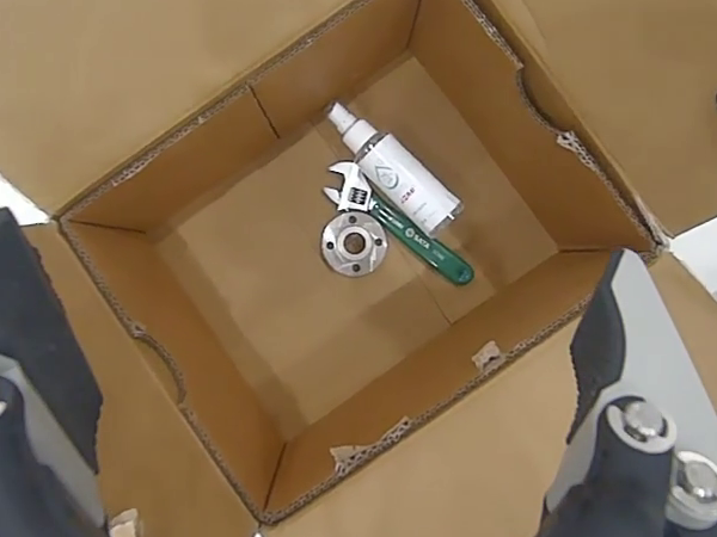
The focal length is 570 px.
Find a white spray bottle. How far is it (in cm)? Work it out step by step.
Pixel: (396, 178)
Endpoints: (330, 110), (447, 223)
Size in the image = √((447 - 330)² + (223 - 110)²) = 163 px
True size ≈ 14.5 cm
Depth = focal length · true size / size in the image = 570 · 14.5 / 163 = 50.7 cm
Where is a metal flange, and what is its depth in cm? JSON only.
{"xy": [354, 247], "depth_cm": 51.7}
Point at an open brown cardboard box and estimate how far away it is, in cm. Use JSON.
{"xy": [509, 153], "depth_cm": 48.1}
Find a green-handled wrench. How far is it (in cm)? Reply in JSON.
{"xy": [414, 238], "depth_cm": 50.4}
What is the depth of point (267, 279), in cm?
51.5
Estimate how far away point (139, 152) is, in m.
0.36
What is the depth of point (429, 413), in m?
0.36
